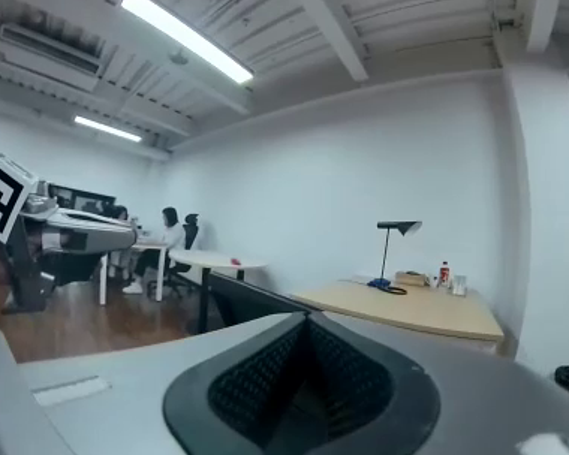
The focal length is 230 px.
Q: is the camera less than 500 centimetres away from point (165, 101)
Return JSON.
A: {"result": true}
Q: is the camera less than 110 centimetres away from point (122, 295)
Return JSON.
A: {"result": false}
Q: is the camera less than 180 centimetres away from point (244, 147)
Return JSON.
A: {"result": false}
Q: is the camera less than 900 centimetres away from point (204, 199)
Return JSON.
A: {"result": true}
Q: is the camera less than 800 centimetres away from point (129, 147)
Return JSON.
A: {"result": true}
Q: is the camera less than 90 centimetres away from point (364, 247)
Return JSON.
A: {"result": false}
